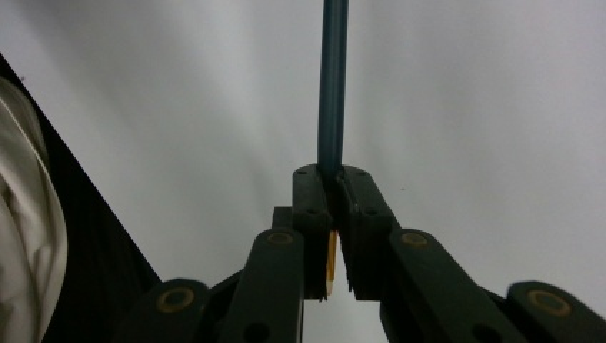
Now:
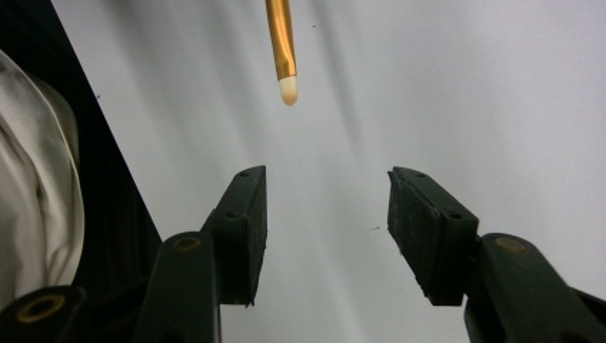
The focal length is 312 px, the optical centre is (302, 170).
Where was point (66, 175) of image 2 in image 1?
[32, 171]
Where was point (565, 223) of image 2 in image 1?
[585, 175]
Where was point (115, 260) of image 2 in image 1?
[104, 253]
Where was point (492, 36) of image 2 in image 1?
out of view
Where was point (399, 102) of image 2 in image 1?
[375, 48]
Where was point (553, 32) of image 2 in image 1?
out of view
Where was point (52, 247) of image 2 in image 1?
[32, 247]
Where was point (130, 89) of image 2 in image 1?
[57, 67]
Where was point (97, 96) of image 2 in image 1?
[22, 79]
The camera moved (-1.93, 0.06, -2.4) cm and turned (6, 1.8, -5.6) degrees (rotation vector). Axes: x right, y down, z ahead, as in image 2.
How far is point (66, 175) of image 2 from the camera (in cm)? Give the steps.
In image 1: (32, 171)
Lens distortion: small
Without the rotation = (32, 171) rotated by (-6, -1.8, 5.6) degrees = (14, 177)
Parallax in x = 14 − 66 = -52 px
Pixels from centre = 14 − 302 = -288 px
Depth = (focal length × move right − pixels from centre × move ahead) / parallax = (312 × (-1.93) − (-288) × (-2.4)) / (-52) = (-602.16 − 691.2) / (-52) = -1293.36 / (-52) = 24.9 cm
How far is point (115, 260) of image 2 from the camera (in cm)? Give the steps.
In image 1: (104, 253)
Lens distortion: small
Without the rotation = (104, 253) rotated by (-6, -1.8, 5.6) degrees = (74, 270)
Parallax in x = 74 − 115 = -41 px
Pixels from centre = 74 − 302 = -228 px
Depth = (focal length × move right − pixels from centre × move ahead) / parallax = (312 × (-1.93) − (-228) × (-2.4)) / (-41) = (-602.16 − 547.2) / (-41) = -1149.36 / (-41) = 28.0 cm
